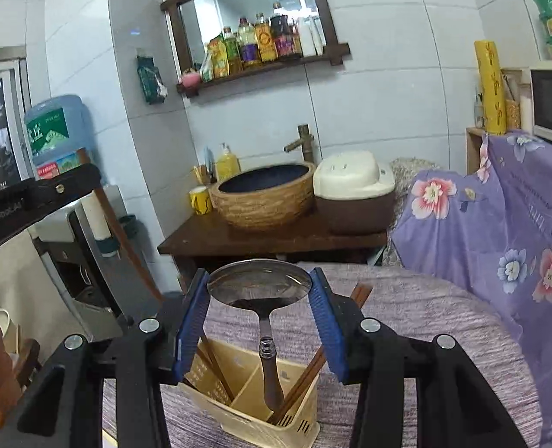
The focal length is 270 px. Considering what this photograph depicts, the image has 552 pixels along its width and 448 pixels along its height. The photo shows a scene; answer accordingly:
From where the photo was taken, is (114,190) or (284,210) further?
(114,190)

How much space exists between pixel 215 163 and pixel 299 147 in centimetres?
38.7

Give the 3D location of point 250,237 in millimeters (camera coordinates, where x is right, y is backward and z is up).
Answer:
(-82, -856, -43)

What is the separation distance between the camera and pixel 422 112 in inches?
36.48

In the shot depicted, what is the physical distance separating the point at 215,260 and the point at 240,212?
33.0cm

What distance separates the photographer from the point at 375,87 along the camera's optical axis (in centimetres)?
92.9

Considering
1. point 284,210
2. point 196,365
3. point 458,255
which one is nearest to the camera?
point 196,365

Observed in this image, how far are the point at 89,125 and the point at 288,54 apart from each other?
0.83 meters

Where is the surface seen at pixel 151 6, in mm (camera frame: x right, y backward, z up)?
(-564, -813, 998)

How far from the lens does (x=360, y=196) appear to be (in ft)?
2.13

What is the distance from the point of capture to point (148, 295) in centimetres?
106.2

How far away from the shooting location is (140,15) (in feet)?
2.51

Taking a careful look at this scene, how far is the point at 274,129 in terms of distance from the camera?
110.3cm

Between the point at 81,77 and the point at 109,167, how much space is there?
1.367 feet

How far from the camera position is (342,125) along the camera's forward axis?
103.5 centimetres

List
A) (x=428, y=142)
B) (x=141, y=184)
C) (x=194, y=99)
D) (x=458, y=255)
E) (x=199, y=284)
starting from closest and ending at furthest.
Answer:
(x=199, y=284) < (x=458, y=255) < (x=141, y=184) < (x=428, y=142) < (x=194, y=99)

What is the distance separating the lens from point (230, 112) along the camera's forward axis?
1.10m

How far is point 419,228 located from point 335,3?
931 millimetres

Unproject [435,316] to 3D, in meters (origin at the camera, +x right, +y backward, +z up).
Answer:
(0.286, -0.395, -0.170)

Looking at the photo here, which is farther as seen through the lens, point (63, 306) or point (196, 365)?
point (63, 306)

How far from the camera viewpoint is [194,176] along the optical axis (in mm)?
1207

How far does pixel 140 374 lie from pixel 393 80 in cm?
116.9
